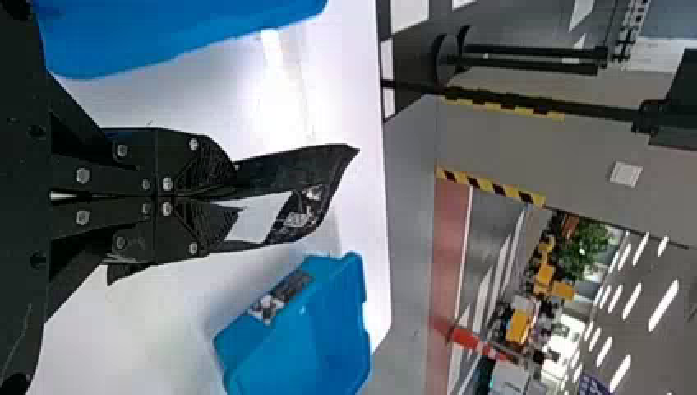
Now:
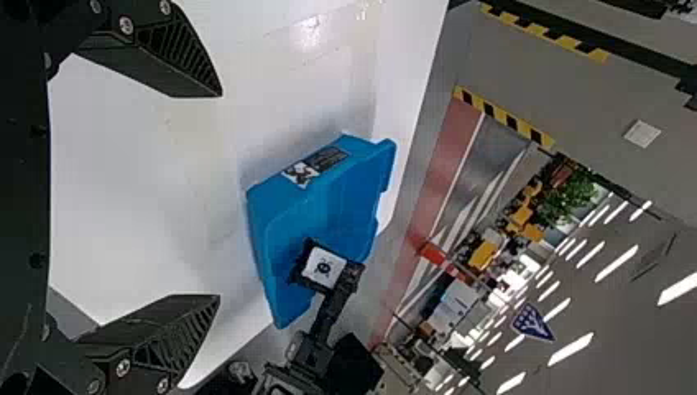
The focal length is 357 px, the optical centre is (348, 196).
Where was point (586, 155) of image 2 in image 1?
[583, 206]
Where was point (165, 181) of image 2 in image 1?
[116, 354]
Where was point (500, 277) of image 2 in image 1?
[546, 346]
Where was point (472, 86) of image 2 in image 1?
[452, 165]
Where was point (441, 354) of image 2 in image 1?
out of view
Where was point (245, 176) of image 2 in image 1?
[212, 322]
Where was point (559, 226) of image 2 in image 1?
[588, 276]
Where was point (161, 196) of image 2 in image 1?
[114, 370]
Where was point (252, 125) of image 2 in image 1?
[205, 274]
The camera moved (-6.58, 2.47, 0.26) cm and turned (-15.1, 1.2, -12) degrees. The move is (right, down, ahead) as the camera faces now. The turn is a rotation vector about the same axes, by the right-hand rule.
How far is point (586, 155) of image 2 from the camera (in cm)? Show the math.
In image 1: (583, 206)
Lens distortion: small
Without the rotation = (583, 206) rotated by (15.1, -1.2, 12) degrees = (577, 160)
Disparity in x = 577 - 586 = -9 px, too small to triangulate
Estimated depth ≈ 221.2 cm
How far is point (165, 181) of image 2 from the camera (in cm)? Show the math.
In image 1: (116, 354)
Lens distortion: small
Without the rotation = (116, 354) rotated by (15.1, -1.2, 12) degrees = (102, 205)
Disparity in x = 102 - 165 = -63 px
Pixels from centre = 102 - 348 = -246 px
Depth = (focal length · move right - pixels from centre · move ahead) / disparity = (357 · (-6.58) - (-246) · 0.26) / (-63) = (-2349.06 - (-63.96)) / (-63) = -2285.1 / (-63) = 36.3 cm
